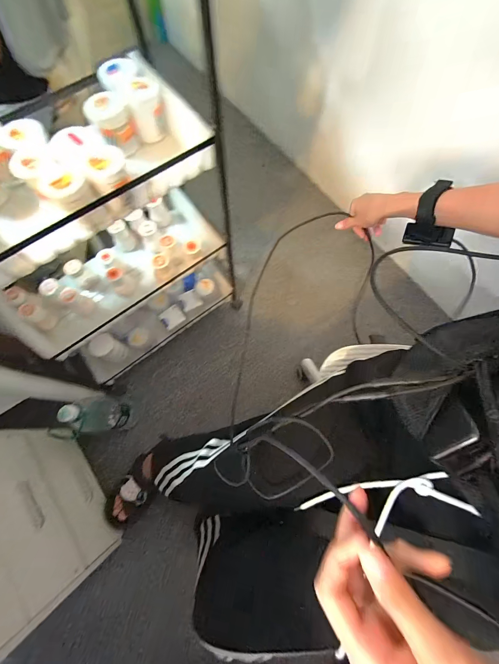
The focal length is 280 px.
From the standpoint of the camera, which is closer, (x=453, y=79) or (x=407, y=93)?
(x=453, y=79)

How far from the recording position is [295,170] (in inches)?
46.30

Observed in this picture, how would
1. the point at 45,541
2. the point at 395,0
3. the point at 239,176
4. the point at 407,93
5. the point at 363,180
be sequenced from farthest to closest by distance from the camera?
the point at 239,176 > the point at 363,180 > the point at 407,93 > the point at 395,0 > the point at 45,541

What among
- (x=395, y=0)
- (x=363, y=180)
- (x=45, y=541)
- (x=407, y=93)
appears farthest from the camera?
(x=363, y=180)

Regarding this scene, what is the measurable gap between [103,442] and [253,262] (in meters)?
0.789

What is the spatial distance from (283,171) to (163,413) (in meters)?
1.066

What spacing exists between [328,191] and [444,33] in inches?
20.12

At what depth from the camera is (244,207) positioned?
1144 millimetres

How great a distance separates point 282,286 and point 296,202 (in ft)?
1.203

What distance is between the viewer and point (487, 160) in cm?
85.4

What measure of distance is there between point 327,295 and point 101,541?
99.0 cm

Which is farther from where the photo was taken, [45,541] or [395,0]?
[395,0]

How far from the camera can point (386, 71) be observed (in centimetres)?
76.9

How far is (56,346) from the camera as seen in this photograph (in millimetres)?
602

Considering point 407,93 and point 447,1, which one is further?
point 407,93

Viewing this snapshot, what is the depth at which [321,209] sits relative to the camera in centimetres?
112.7

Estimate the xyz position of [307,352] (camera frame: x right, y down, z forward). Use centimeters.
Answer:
(19.9, 7.0, 97.5)

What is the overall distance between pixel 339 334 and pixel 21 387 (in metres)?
0.872

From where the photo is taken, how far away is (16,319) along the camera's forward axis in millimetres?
573

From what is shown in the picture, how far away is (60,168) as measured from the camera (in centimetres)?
37.3

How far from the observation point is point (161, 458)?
2.662 feet

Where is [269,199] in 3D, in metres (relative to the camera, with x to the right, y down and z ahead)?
(0.080, -0.540, 1.153)

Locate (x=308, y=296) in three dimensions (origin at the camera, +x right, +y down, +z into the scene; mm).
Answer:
(220, -133, 1059)
